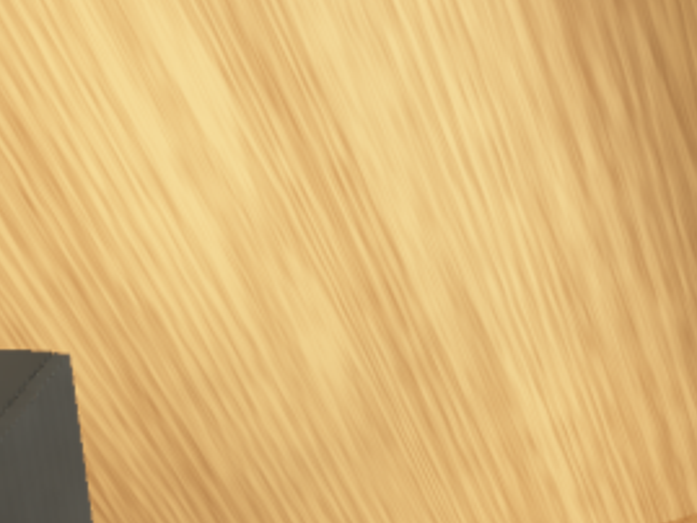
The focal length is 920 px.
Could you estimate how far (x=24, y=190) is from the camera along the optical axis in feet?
0.702

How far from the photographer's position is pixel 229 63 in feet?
0.654

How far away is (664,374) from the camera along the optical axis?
8.58 inches

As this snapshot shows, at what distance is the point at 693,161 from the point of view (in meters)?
0.198

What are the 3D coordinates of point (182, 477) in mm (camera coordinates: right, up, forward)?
(-44, -57, 241)

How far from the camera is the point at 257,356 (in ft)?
0.739

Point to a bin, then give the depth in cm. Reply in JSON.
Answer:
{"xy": [408, 273], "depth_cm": 21.4}

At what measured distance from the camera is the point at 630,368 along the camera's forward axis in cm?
21.8

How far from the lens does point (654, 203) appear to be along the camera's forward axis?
203 millimetres

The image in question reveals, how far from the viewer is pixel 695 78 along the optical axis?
0.192 metres
